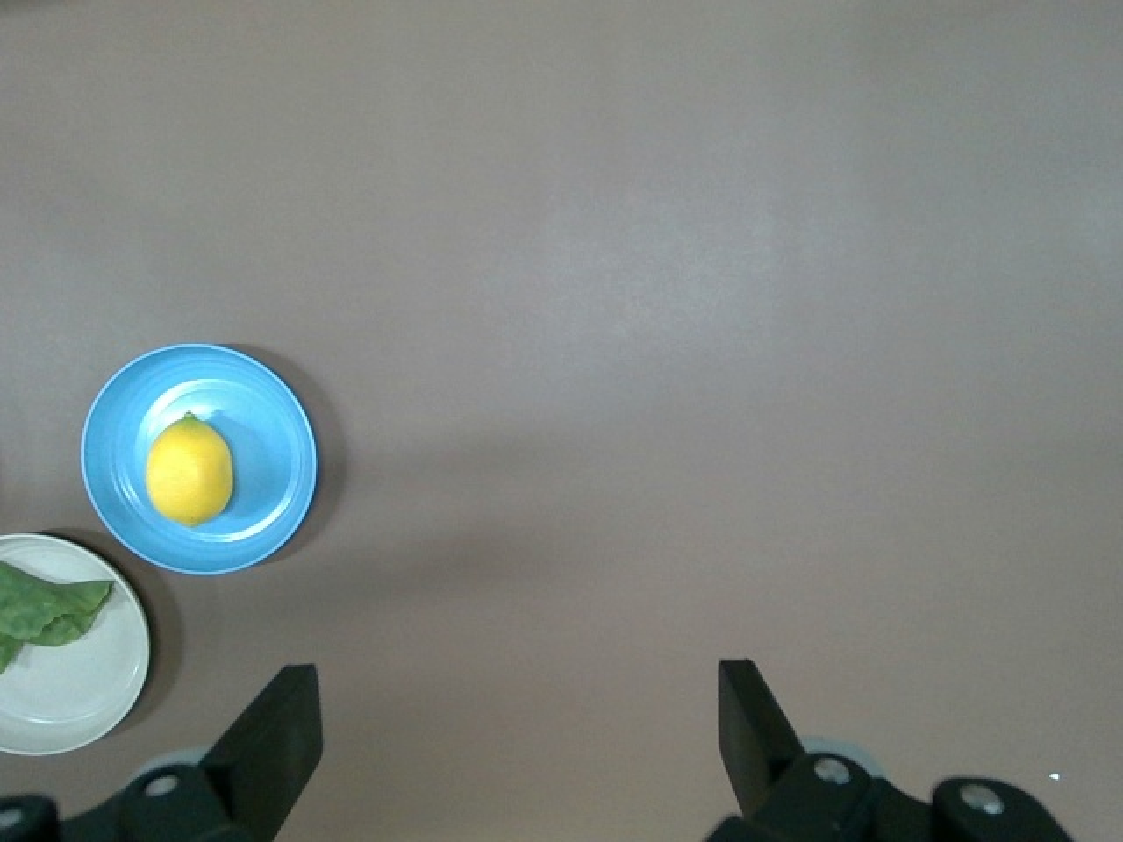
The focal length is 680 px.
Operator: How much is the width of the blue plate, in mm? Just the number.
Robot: 198
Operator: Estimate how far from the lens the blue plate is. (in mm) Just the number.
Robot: 584
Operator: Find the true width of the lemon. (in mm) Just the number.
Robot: 72
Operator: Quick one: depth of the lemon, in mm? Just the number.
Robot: 537
